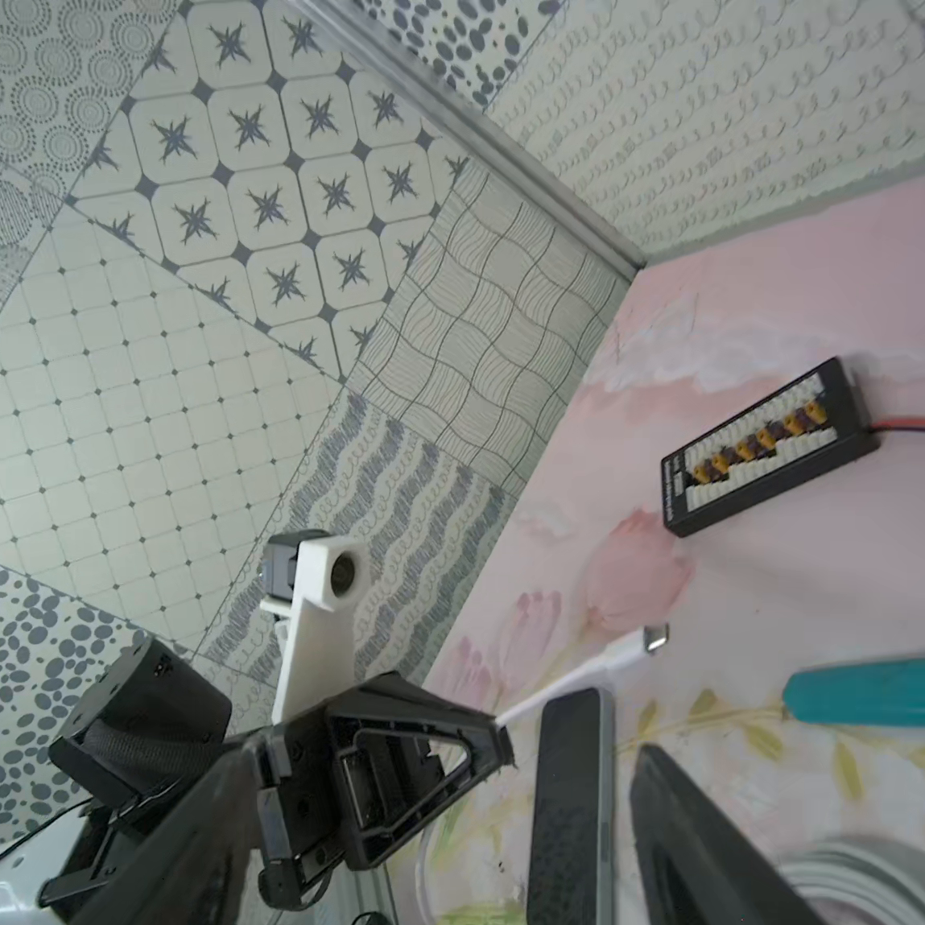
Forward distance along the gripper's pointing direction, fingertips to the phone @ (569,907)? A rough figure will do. Around 13 cm.
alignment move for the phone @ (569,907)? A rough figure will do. Right by 8 cm and down by 30 cm.
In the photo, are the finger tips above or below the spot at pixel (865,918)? Above.
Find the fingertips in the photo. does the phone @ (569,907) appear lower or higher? Lower.
